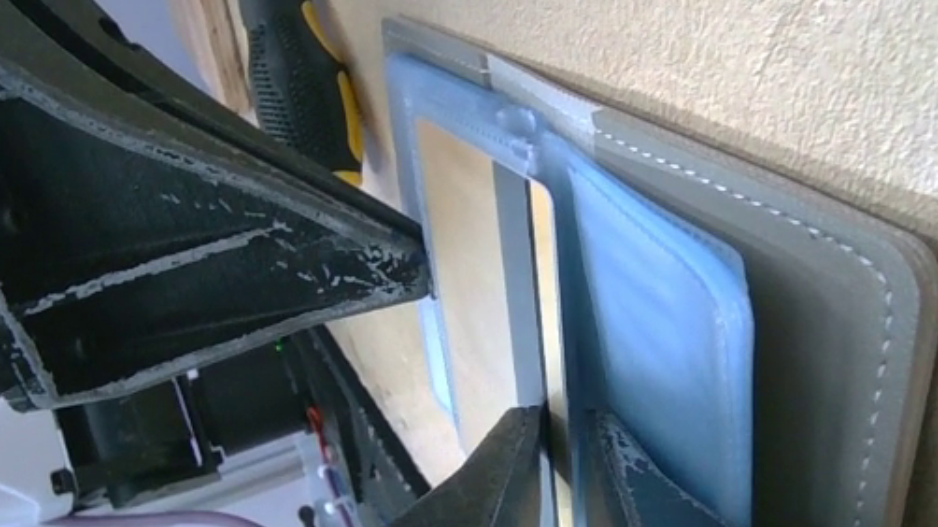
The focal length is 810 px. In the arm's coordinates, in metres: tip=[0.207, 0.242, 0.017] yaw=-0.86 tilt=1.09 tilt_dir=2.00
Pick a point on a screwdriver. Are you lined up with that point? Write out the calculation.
Screwdriver: pixel (303, 90)
Going straight down, the gripper lands at: (563, 431)
Offset right in the image ≈ -0.137 m
Offset up in the image ≈ 0.025 m
Image right, in the arm's axes = (cos(yaw), sin(yaw)) = (cos(-0.86), sin(-0.86)) = (0.652, -0.758)
Image up, in the arm's axes = (-sin(yaw), cos(yaw)) = (0.758, 0.652)
Move = offset right · image right + offset up · image up = -0.137 · (0.652, -0.758) + 0.025 · (0.758, 0.652) = (-0.070, 0.120) m
Goal = tip + move = (0.207, 0.242) + (-0.070, 0.120) = (0.137, 0.362) m
Distance to move = √((-0.070)² + 0.120²) = 0.139 m
Lined up (within 0.02 m)? 0.139 ≥ 0.02, so no
